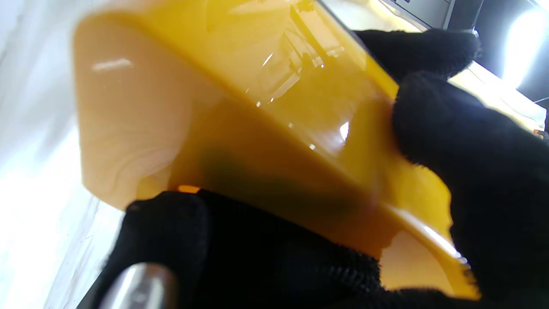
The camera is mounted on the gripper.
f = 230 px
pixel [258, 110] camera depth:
7 cm
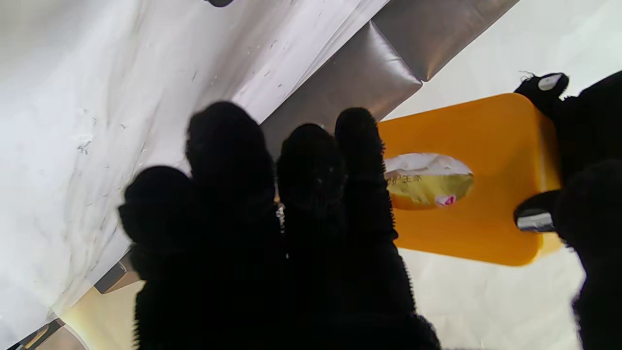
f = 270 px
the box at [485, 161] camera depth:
18 cm
